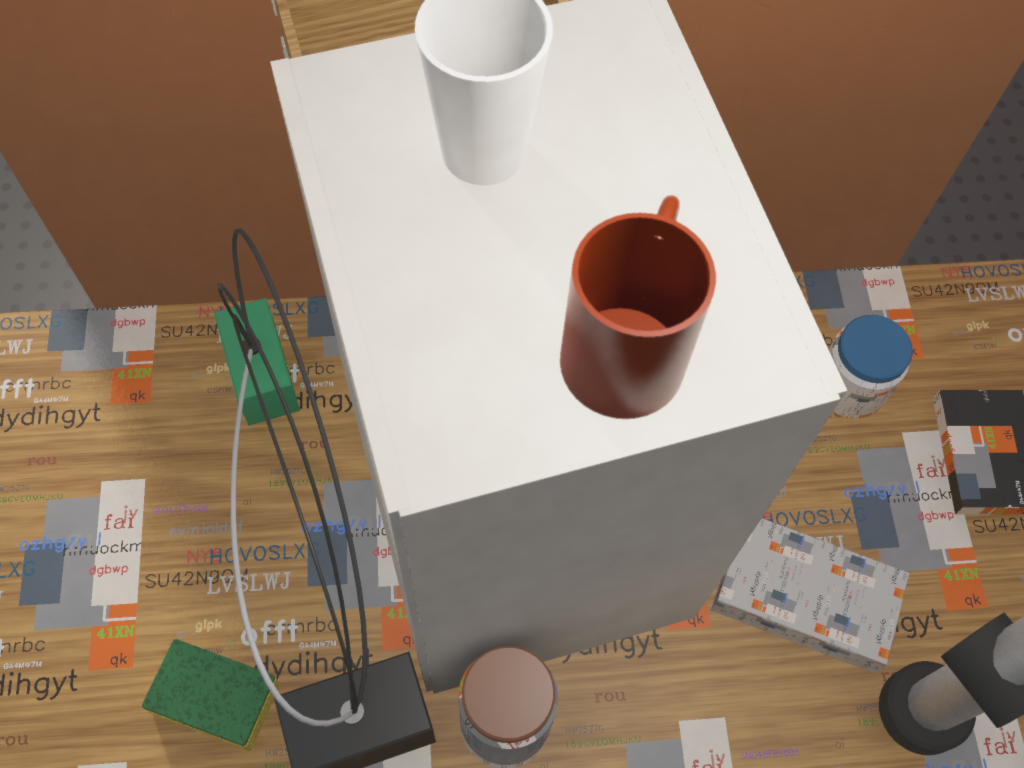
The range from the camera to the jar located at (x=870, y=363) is 110.6 cm.
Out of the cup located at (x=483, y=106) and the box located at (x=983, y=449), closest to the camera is the cup.
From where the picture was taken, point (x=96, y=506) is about 112.3 cm away.
